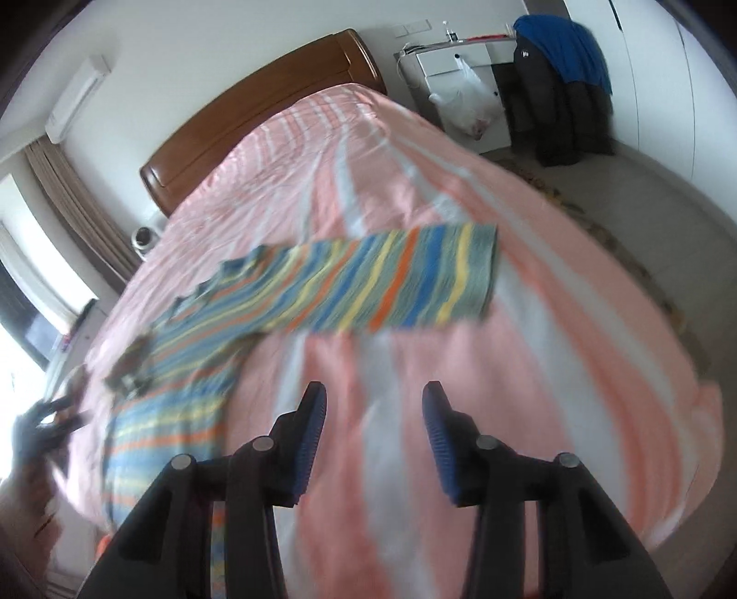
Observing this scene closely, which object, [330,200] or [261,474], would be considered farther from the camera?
[330,200]

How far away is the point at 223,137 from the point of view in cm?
138.5

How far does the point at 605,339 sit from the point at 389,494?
164 millimetres

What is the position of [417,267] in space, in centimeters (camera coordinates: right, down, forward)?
(3.9, -4.1, 23.8)

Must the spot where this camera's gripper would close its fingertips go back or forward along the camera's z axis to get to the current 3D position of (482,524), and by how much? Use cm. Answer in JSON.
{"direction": "back", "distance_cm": 8.3}

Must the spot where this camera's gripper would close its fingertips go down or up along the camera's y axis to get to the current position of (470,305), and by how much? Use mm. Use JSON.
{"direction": "up", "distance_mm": 44}

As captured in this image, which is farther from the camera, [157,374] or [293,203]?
[293,203]

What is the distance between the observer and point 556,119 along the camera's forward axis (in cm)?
101.9

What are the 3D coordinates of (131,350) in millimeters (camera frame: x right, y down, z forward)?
(-475, 68, 410)

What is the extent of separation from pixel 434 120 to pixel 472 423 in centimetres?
173.8

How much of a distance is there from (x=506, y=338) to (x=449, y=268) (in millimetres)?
79

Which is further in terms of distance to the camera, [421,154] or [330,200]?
[421,154]

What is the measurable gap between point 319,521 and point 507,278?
212 mm

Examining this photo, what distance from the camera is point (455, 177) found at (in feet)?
1.212

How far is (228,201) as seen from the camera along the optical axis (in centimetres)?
96.9

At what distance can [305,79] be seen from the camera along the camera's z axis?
1221mm

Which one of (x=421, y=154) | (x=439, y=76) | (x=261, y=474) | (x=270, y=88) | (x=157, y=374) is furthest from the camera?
(x=270, y=88)

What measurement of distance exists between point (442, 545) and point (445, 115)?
5.340 feet

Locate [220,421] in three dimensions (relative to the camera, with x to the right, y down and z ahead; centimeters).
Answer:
(-14.2, 9.9, 22.7)

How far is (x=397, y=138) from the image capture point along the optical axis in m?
0.642

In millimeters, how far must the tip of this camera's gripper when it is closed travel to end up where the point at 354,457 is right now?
64

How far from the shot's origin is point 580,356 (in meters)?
0.134

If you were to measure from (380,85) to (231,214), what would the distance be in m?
1.281

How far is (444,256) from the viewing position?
23.0cm

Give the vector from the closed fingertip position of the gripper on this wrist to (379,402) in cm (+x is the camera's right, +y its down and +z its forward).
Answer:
(0.4, 2.2, 5.5)

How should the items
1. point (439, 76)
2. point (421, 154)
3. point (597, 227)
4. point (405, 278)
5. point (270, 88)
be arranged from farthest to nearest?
1. point (270, 88)
2. point (439, 76)
3. point (597, 227)
4. point (421, 154)
5. point (405, 278)

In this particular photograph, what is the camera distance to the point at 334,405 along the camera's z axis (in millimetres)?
198
